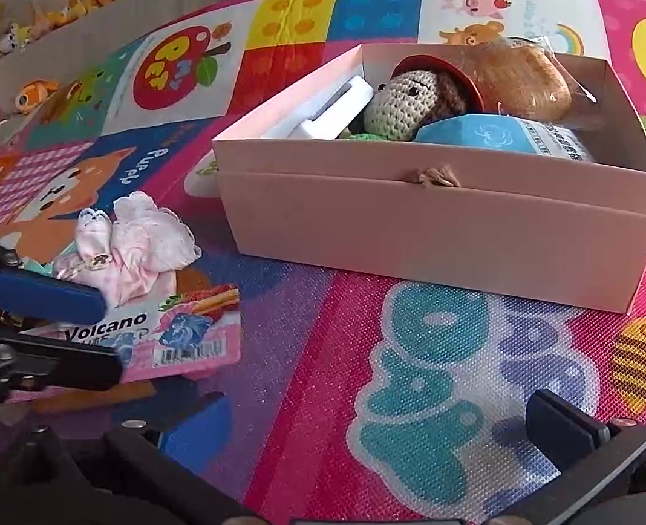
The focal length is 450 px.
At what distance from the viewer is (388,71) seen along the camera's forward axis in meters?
0.333

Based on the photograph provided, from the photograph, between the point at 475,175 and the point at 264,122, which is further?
the point at 264,122

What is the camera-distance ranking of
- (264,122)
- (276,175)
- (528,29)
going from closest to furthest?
(276,175)
(264,122)
(528,29)

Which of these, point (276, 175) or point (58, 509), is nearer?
point (58, 509)

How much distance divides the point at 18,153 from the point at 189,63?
341mm

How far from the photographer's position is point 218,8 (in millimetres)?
535

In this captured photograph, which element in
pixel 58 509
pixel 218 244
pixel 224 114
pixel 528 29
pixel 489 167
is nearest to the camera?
pixel 58 509

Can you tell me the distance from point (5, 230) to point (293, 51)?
1.161ft

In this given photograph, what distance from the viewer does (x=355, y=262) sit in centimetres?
21.1

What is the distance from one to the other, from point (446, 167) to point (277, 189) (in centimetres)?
7.7

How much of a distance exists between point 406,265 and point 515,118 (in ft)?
0.315

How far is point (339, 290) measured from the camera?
8.32 inches

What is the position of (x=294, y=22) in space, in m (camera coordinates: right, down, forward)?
(-0.040, -0.276, 0.471)

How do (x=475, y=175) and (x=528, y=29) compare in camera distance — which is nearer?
(x=475, y=175)

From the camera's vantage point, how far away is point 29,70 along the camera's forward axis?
142.5 cm

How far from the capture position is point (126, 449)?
83 mm

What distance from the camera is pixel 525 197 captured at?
6.07 inches

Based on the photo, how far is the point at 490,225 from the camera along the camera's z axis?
168 mm

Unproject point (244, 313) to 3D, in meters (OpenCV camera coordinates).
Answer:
(-0.037, 0.024, 0.211)

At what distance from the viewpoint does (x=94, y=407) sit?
0.584 feet

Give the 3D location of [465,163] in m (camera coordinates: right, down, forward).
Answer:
(0.052, -0.037, 0.159)

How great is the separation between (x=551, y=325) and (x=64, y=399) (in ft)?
0.709

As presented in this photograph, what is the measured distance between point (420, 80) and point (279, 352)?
0.545ft
